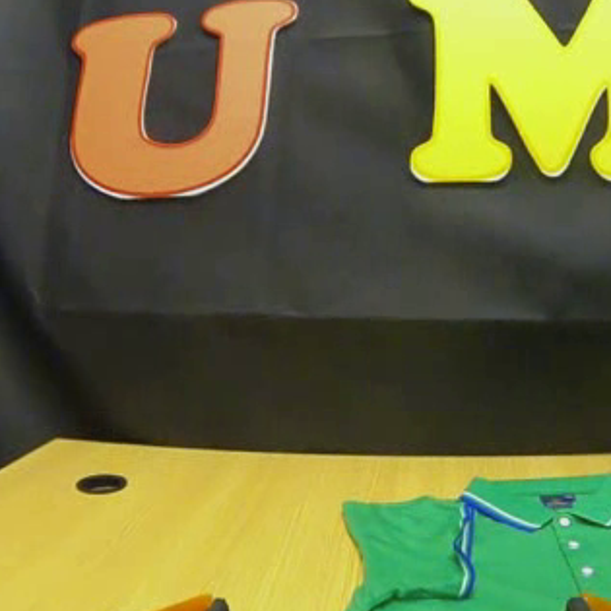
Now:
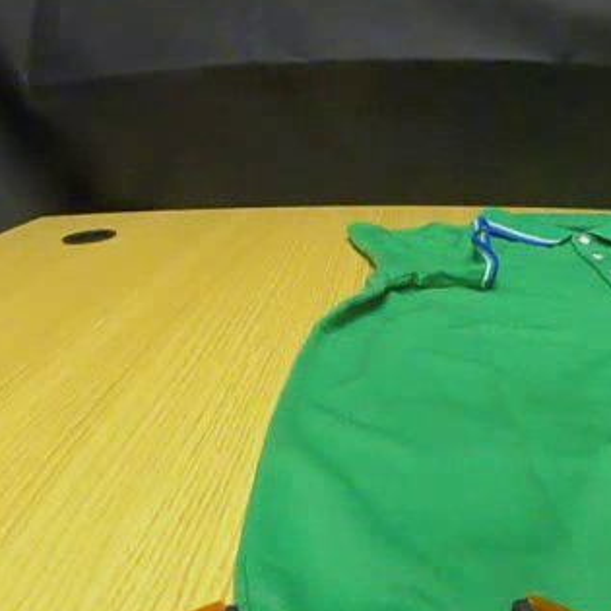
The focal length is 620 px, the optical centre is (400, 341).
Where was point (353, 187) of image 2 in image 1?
[356, 434]
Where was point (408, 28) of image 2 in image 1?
[408, 278]
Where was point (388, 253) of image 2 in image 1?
[377, 554]
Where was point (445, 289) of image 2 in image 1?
[424, 603]
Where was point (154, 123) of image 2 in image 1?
[163, 360]
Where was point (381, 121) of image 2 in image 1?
[381, 373]
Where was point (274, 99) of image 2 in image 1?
[278, 348]
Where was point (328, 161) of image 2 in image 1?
[331, 410]
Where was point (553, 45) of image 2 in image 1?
[550, 295]
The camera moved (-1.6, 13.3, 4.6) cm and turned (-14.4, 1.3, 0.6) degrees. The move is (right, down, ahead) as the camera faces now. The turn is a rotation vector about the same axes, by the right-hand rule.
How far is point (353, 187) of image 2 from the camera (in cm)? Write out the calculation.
In image 1: (356, 434)
Lens distortion: too large to triangulate
Estimated depth ≈ 64.5 cm
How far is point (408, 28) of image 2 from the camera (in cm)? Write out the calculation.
In image 1: (408, 278)
Lens distortion: too large to triangulate
Estimated depth ≈ 57.5 cm
